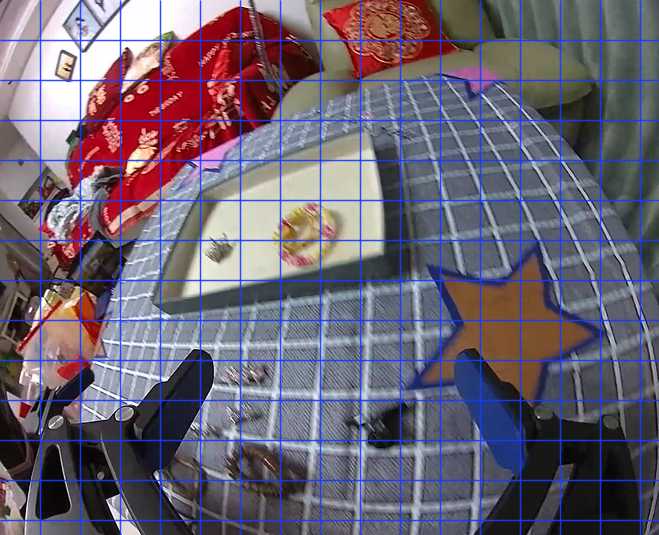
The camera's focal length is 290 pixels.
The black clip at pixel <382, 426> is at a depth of 17 cm.
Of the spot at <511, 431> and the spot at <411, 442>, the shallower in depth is the spot at <511, 431>.
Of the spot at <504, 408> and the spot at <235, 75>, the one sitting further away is the spot at <235, 75>.
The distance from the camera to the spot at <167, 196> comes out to 59 cm.
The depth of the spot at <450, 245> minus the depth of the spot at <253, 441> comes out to 3 cm.
